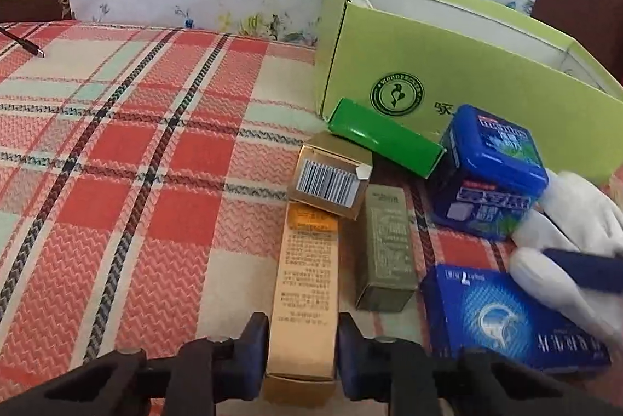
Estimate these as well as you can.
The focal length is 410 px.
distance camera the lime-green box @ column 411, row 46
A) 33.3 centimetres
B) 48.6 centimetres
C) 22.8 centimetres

C

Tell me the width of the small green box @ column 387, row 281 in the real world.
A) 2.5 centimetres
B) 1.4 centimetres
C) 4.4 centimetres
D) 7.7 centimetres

A

